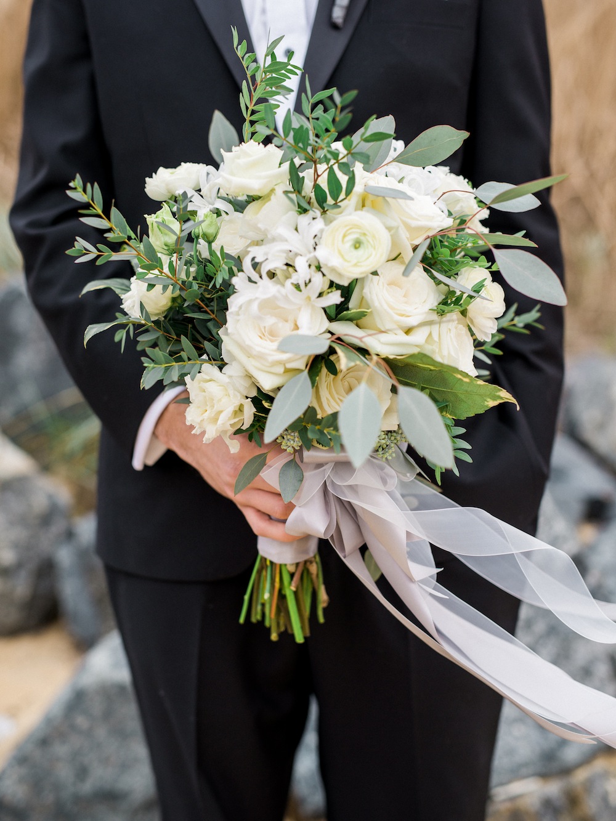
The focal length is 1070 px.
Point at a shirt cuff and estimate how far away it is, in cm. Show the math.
Position in the image: (147, 433)
Edges: (137, 470), (172, 387)
Apparent size = sqrt((172 - 137)^2 + (470 - 387)^2) = 90 px
Actual size ≈ 8.6 cm
Distance from the camera = focal length * actual size / apparent size = 1070 * 8.6 / 90 = 102.2 cm
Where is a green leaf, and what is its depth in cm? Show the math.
Position in the image: (448, 385)
Edges: (386, 360), (516, 403)
Apparent size = sqrt((516 - 386)^2 + (403 - 360)^2) = 137 px
Actual size ≈ 10.3 cm
Distance from the camera = focal length * actual size / apparent size = 1070 * 10.3 / 137 = 80.4 cm
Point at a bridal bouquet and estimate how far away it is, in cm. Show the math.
Position in the image: (318, 295)
Edges: (273, 44), (302, 640)
Apparent size = sqrt((302 - 273)^2 + (640 - 44)^2) = 597 px
Actual size ≈ 45.1 cm
Distance from the camera = focal length * actual size / apparent size = 1070 * 45.1 / 597 = 80.8 cm
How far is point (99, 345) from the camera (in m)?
1.030
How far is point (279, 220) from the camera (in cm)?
79.6
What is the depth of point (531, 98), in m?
1.070
